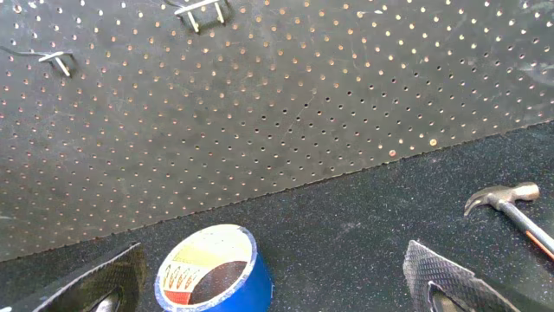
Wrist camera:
(1) What lateral offset separates the hammer from the gripper's fingertips, in cm?
Solution: From here, 19.8 cm right.
(2) Up or down in the image to point at the metal hook seen at x=48, y=57?
Solution: Up.
(3) Is the blue tape roll left or right of the robot hand?
Solution: My answer: left.
(4) Q: lateral offset of the metal hook seen at x=48, y=57 from the end effector's fingertips. I need it in cm.
Solution: Estimate: 25.1 cm left.
(5) How far is the blue tape roll beyond where the jaws currently end, along the gripper axis, in cm?
Solution: 6.8 cm in the pointing direction.
(6) Forward gap along the gripper's pointing direction between gripper tips and the perforated pegboard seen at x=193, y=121, in cm?
Solution: I'd say 24.5 cm.
(7) Should the hand be moved left or right to match up with the perforated pegboard?
Solution: My answer: left.
